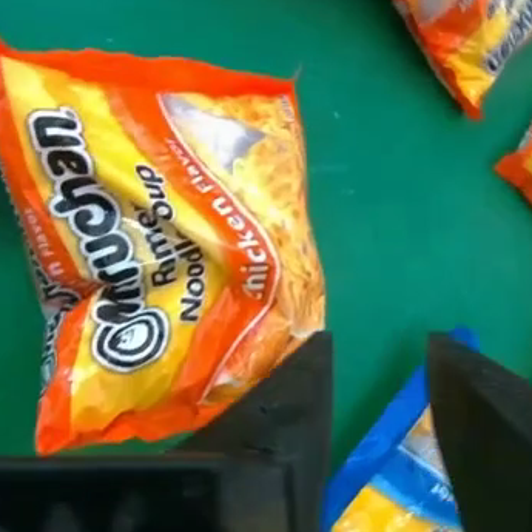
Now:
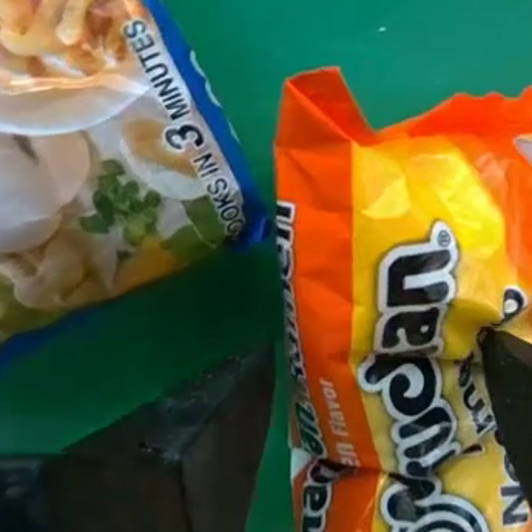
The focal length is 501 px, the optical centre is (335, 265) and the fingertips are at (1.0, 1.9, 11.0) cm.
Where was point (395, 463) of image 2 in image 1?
[89, 272]
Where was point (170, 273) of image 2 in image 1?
out of view
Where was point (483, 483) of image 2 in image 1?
[170, 298]
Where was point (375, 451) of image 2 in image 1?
[73, 263]
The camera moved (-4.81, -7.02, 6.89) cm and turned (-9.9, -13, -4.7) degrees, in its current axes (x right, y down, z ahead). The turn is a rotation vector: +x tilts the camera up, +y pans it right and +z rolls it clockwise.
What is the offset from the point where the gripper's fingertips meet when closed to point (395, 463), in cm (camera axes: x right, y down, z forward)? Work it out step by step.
In image 1: (89, 272)
Lens distortion: small
With the camera's turn undone = (89, 272) rotated by (9.9, 13, 4.7) degrees = (219, 173)
Parallax in y = 173 - 463 = -290 px
Pixels from centre = 173 - 265 = -92 px
Depth = (focal length * move down - pixels from centre * move ahead) / parallax = (501 * (-7.02) - (-92) * 6.89) / (-290) = (-3517.02 - (-633.88)) / (-290) = -2883.14 / (-290) = 9.9 cm
Right of the camera = (x - centre x) * depth / focal length = (395 - 335) * 9.9 / 501 = 1.2 cm
Down from the camera = (y - centre y) * depth / focal length = (463 - 265) * 9.9 / 501 = 3.9 cm
Offset = (right, down, depth) - fingertips = (1.2, 3.9, 9.9) - (1.0, 1.9, 11.0) = (0.2, 2.0, -1.1) cm
Would closing now pinch that exact spot? maybe
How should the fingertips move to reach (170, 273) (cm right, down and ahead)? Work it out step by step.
In image 1: out of view, so can't triangulate
Depth: about 9.2 cm
Right of the camera = (x - centre x) * depth / focal length = (170 - 335) * 9.2 / 501 = -3.0 cm
Down from the camera = (y - centre y) * depth / focal length = (273 - 265) * 9.2 / 501 = 0.1 cm
Offset = (right, down, depth) - fingertips = (-3.0, 0.1, 9.2) - (1.0, 1.9, 11.0) = (-4.0, -1.8, -1.8) cm
Would closing now pinch that exact spot? no
